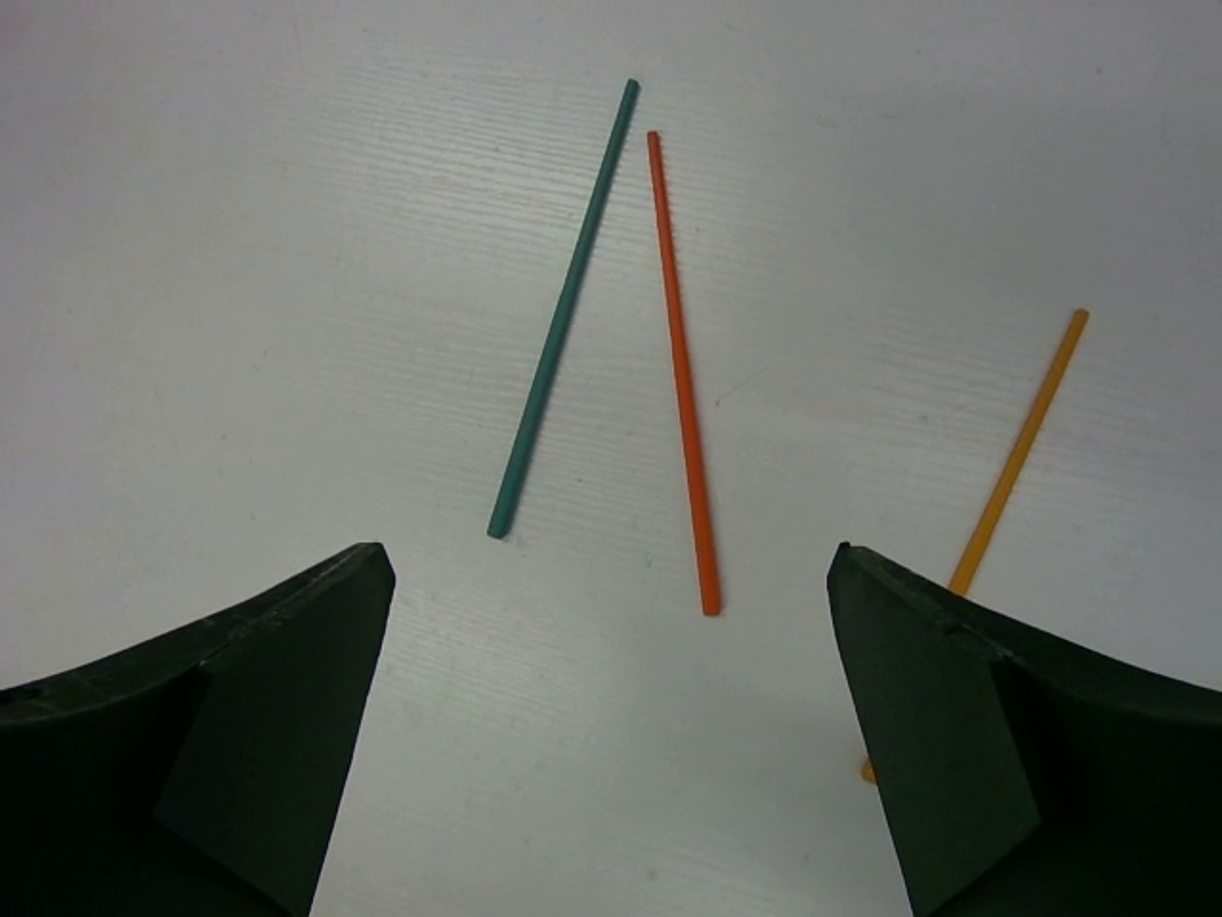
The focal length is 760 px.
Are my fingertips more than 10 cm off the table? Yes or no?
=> yes
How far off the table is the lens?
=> The camera is at 29.2 cm.
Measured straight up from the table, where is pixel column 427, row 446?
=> Its height is 0.0 cm.
